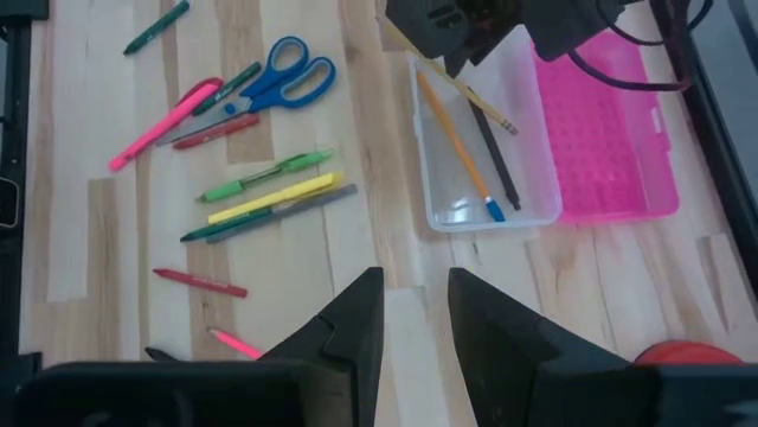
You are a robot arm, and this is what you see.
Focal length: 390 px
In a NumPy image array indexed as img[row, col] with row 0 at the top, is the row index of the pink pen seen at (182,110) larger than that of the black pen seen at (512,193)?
no
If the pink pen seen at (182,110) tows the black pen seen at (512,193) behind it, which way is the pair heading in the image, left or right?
left
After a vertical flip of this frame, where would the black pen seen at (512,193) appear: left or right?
right
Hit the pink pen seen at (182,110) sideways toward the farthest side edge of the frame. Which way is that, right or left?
right
